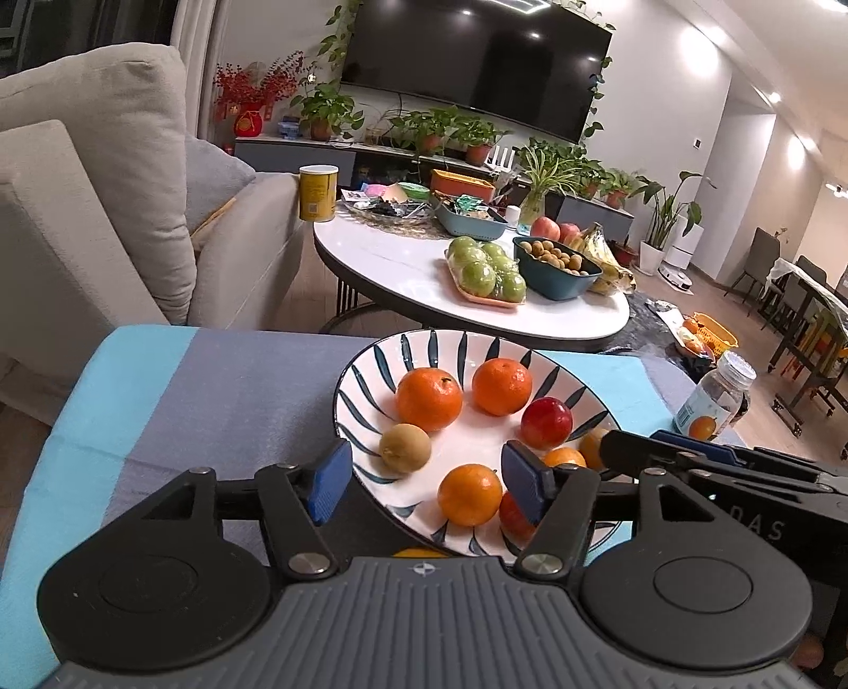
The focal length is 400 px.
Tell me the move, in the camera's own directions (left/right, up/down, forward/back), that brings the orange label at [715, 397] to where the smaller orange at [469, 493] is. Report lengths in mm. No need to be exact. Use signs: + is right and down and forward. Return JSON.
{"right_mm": -229, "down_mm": 29, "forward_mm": -96}
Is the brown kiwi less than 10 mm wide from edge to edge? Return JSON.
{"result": false}
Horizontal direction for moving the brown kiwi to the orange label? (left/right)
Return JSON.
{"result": "right"}
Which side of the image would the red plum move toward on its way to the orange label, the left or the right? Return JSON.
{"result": "right"}
